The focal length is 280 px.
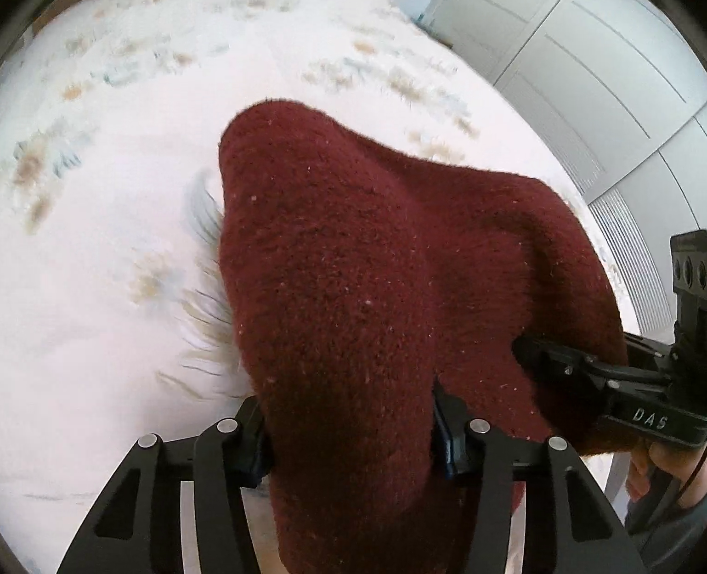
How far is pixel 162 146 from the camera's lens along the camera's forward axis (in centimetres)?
19.2

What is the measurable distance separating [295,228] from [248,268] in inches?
0.87

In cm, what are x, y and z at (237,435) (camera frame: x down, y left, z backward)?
(4.3, 3.4, -6.8)

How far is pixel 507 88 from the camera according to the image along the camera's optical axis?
1013mm

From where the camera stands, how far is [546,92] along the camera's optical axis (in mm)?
844

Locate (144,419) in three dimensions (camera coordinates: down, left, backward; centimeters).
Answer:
(7.9, 12.6, -12.1)

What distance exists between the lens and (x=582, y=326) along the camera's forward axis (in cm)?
12.3

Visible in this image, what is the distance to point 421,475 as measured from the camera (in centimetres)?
7.8

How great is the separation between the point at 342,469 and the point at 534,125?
152.3 centimetres

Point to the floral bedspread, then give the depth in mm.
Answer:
[120, 217], 158 mm

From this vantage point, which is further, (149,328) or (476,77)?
(476,77)

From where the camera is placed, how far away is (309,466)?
76 millimetres

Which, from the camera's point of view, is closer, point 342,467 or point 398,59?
point 342,467

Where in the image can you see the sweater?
[373, 286]

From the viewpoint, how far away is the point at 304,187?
104mm

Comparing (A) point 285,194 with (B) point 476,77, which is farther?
(B) point 476,77

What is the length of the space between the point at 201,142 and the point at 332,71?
0.753 ft

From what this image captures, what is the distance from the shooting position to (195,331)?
0.497ft

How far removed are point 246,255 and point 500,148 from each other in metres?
0.422
